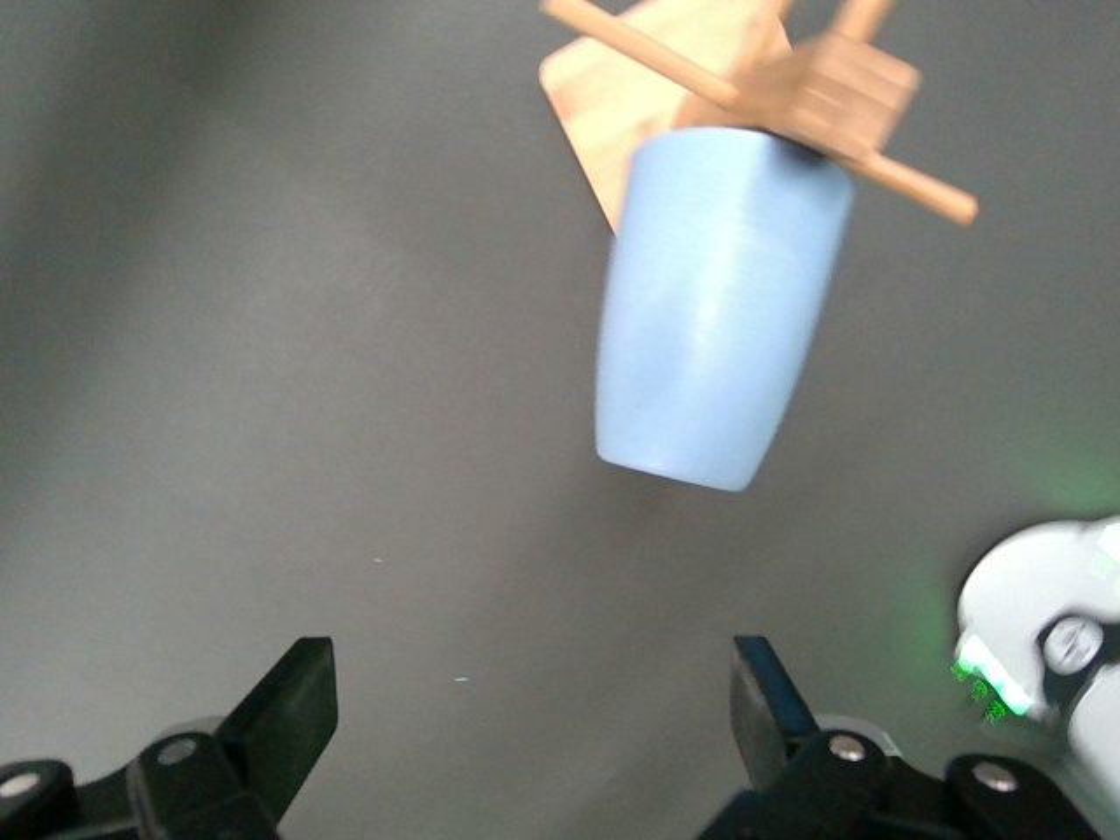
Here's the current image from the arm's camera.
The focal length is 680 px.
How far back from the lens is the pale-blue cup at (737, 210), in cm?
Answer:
20.7 cm
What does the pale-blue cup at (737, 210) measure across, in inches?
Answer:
2.8 in
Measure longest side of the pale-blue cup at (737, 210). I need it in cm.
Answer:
11.0 cm
